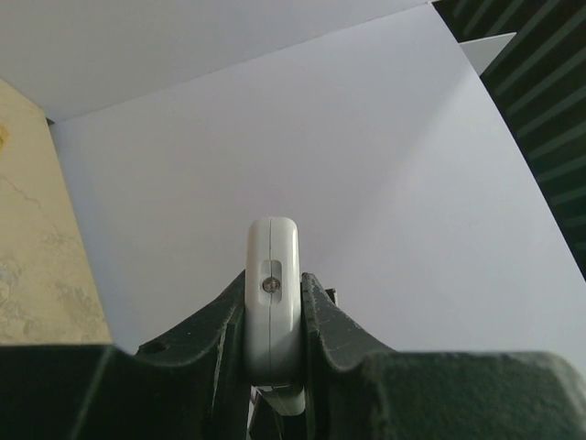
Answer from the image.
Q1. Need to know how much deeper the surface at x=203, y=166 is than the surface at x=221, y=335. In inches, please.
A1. 26.5

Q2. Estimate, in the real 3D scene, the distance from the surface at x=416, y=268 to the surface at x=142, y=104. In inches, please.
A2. 27.0

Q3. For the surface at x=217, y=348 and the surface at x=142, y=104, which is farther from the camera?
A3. surface at x=142, y=104

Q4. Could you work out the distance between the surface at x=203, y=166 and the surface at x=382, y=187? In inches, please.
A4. 15.1

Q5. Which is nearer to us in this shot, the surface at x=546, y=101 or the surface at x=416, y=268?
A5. surface at x=416, y=268

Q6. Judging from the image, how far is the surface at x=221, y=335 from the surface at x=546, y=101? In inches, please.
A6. 96.6

